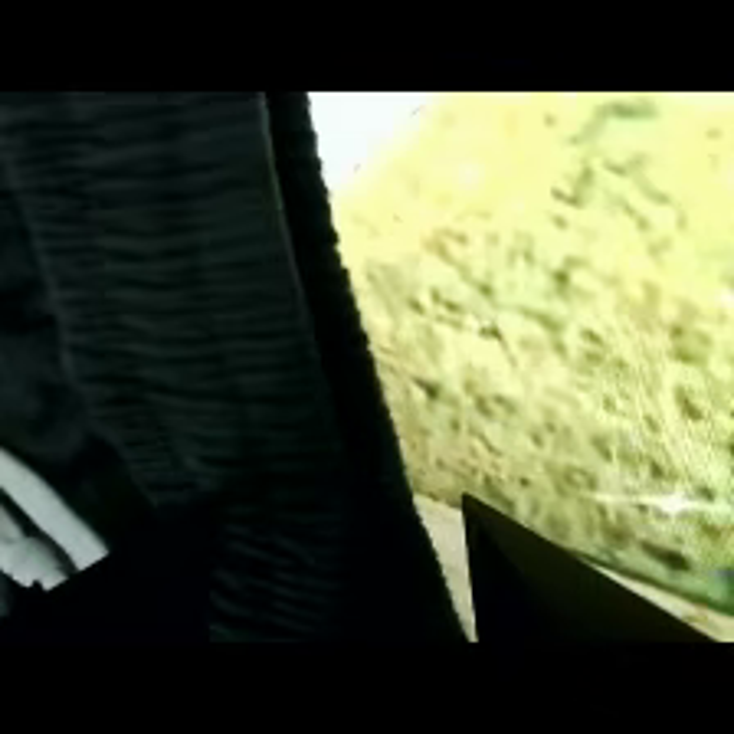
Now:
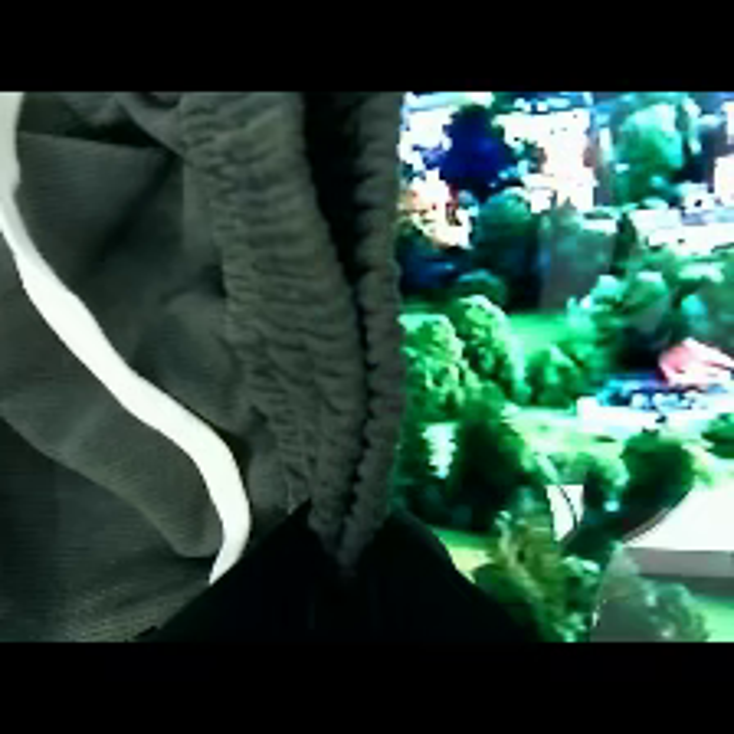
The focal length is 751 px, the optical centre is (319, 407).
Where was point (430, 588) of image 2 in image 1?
on the gripper
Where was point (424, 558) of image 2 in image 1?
on the gripper
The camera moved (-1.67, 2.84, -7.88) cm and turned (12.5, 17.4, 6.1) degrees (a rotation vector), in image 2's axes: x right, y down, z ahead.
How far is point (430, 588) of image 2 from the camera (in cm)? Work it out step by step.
Same point in image 1: it moves with the camera, so can't triangulate
Depth ≈ 11.7 cm
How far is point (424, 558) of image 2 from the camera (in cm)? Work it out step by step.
Same point in image 1: it moves with the camera, so can't triangulate
Depth ≈ 12.8 cm
